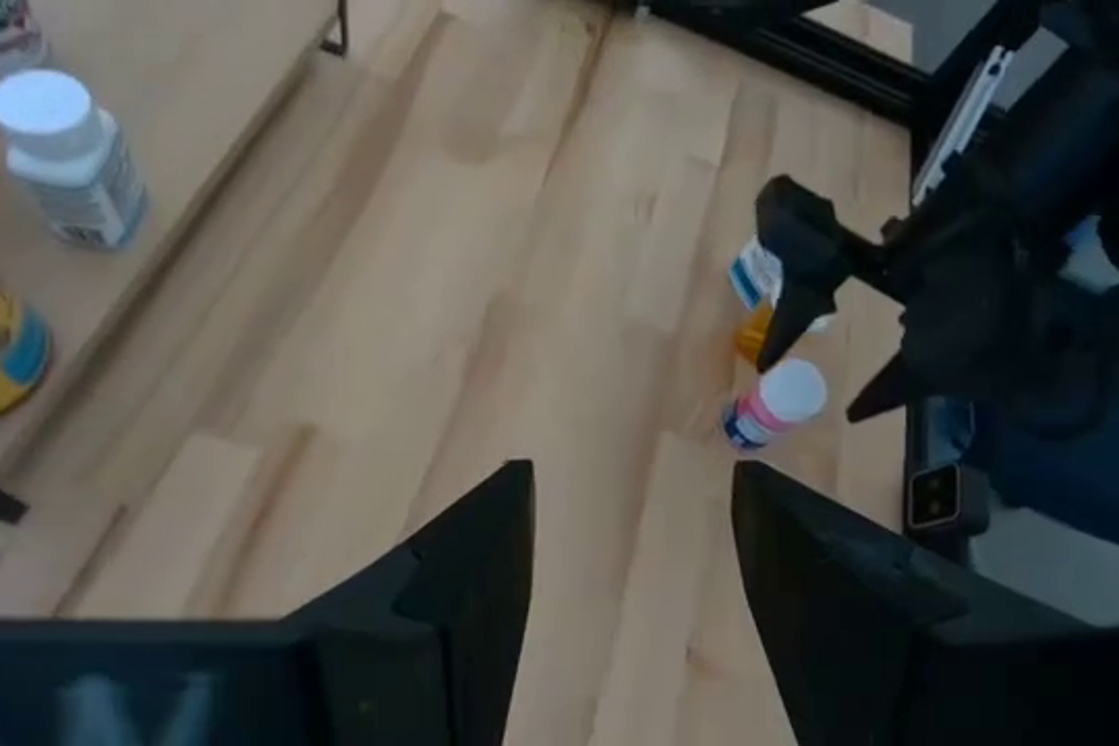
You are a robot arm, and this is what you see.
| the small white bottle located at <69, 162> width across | 0.050 m. |
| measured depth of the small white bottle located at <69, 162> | 0.319 m. |
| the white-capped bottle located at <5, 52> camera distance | 0.384 m. |
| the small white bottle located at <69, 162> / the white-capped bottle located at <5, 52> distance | 0.136 m. |
